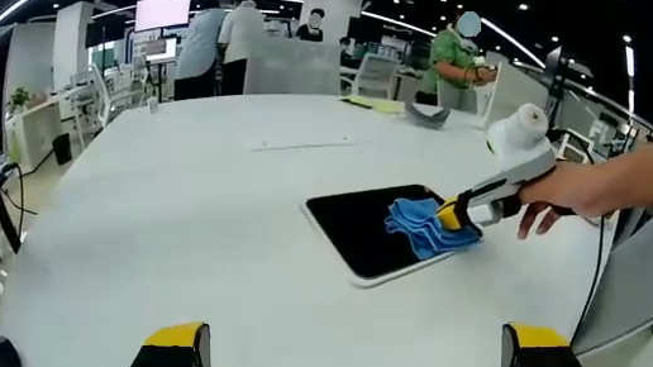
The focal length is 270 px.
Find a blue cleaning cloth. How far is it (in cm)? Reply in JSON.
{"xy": [413, 217], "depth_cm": 35.9}
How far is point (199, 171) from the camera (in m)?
0.418
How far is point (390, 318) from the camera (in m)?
0.241
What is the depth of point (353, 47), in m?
3.965
